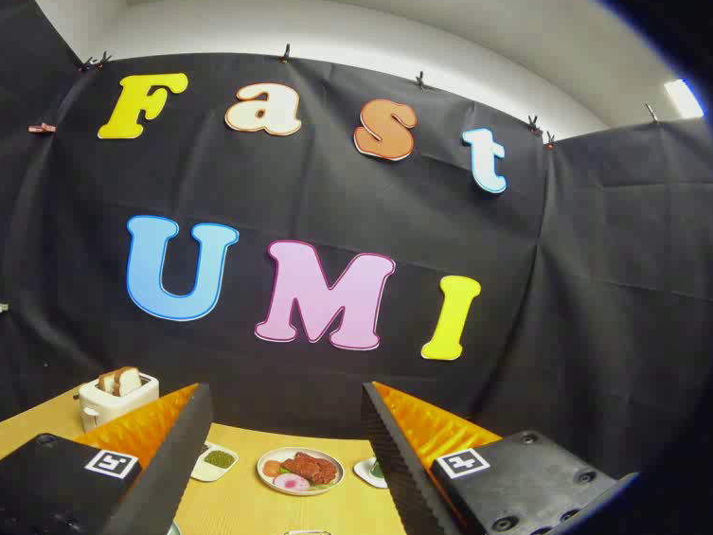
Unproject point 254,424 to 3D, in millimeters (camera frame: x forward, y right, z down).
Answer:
(777, -278, 541)

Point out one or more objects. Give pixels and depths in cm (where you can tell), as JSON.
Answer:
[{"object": "wooden table", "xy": [238, 527]}, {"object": "white toaster", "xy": [114, 405], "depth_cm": 43.5}]

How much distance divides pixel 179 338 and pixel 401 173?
0.825 m

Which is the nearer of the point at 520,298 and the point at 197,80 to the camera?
the point at 197,80

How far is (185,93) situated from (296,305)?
0.821 metres

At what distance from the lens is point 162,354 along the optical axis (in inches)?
28.12

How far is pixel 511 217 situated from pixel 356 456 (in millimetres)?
956

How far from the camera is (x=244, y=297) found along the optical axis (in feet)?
2.514

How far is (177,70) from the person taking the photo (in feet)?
2.269

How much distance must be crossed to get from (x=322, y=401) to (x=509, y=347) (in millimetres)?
661

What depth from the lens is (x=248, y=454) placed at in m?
0.612

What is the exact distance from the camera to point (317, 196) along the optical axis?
804 millimetres

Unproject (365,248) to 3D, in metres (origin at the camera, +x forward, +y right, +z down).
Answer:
(0.837, 0.027, -0.058)

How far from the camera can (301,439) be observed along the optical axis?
0.744 metres

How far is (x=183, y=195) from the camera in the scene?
0.720 metres

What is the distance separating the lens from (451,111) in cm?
90.6

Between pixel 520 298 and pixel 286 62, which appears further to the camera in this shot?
pixel 520 298
